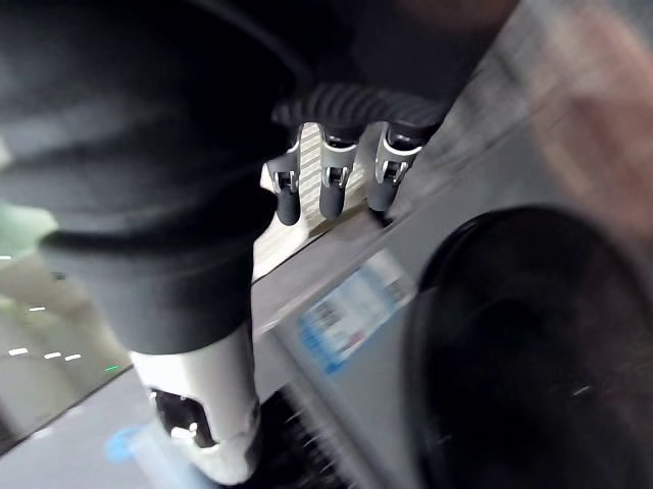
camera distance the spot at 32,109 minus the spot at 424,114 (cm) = -5.1
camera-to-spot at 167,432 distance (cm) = 7.5
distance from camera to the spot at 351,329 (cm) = 32.5
